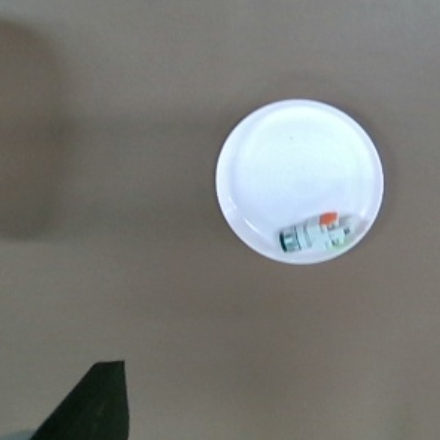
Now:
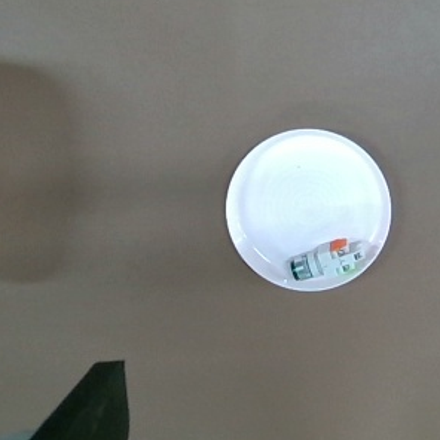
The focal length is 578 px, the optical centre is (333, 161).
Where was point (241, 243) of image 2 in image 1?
[230, 212]
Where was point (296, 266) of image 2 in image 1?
[285, 238]
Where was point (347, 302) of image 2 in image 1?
[335, 275]
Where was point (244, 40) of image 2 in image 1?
[239, 5]
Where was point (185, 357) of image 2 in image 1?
[171, 322]
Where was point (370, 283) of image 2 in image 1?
[359, 258]
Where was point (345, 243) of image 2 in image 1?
[335, 216]
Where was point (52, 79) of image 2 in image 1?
[41, 37]
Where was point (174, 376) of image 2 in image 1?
[161, 340]
